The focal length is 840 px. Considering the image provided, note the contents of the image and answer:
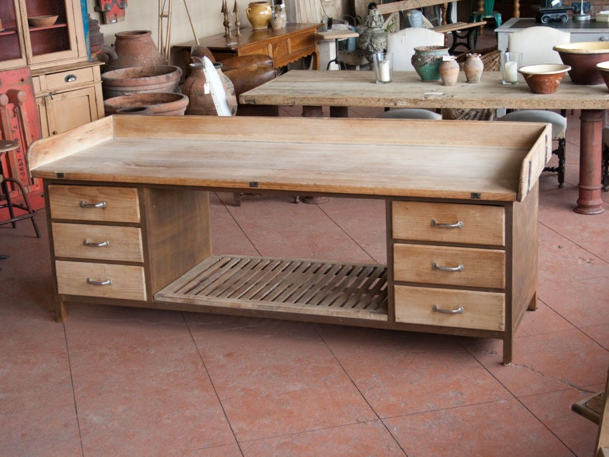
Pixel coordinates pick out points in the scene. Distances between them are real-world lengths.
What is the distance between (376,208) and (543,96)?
1.27 m

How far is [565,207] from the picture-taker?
5.32 m

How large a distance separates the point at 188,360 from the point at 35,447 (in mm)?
787

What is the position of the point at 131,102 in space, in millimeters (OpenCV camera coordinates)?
(-1115, -810, 5380)

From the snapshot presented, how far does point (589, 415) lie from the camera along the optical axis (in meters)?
2.24

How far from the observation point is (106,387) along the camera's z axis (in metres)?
3.42

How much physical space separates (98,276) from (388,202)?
1419 mm

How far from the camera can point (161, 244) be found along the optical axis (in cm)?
386

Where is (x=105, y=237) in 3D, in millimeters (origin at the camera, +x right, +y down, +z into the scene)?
(-899, 41, 3768)

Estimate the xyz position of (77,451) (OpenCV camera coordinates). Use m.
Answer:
(-0.82, 0.80, 3.00)

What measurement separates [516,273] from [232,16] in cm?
662

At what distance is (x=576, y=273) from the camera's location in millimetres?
4304

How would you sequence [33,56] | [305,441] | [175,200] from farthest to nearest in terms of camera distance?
[33,56], [175,200], [305,441]

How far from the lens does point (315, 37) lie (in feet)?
30.9

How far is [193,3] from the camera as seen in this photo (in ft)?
28.0

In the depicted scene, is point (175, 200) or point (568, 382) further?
point (175, 200)

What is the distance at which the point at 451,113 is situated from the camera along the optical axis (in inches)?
242

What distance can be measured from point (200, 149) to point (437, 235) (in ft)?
4.21

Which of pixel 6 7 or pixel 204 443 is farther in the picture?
pixel 6 7

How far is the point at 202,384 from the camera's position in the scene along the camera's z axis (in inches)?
134

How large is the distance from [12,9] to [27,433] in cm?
365

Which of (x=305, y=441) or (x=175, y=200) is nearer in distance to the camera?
(x=305, y=441)

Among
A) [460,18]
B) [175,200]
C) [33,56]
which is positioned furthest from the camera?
[460,18]
